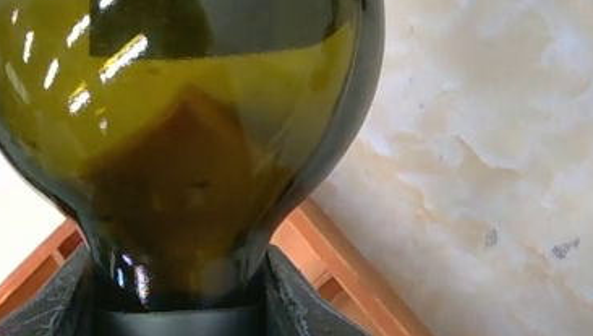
### The surface at x=258, y=318 — depth?
(1) 0.249 m (2) 0.116 m (3) 0.054 m (4) 0.025 m
2

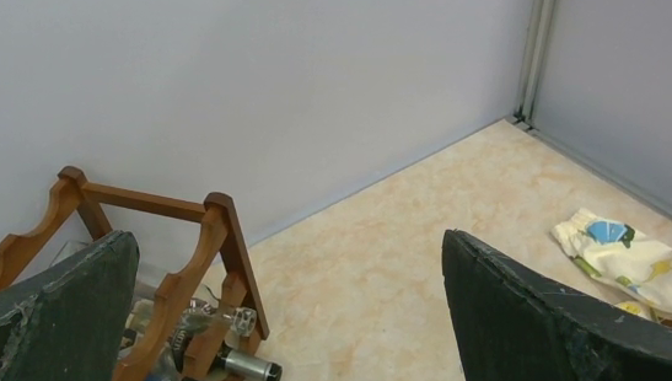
### The surface at x=317, y=293 — depth?
(1) 0.795 m (2) 0.429 m
1

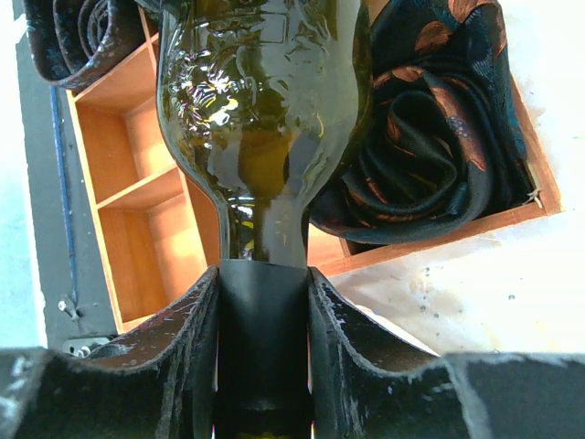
### The surface at x=471, y=151 — depth?
(1) 0.249 m (2) 0.085 m (3) 0.428 m (4) 0.145 m
4

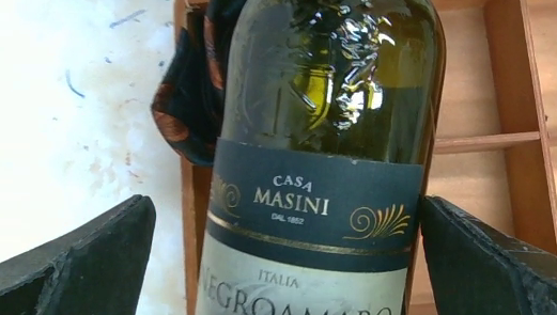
### The surface at x=12, y=6 — depth?
(1) 0.178 m (2) 0.305 m
2

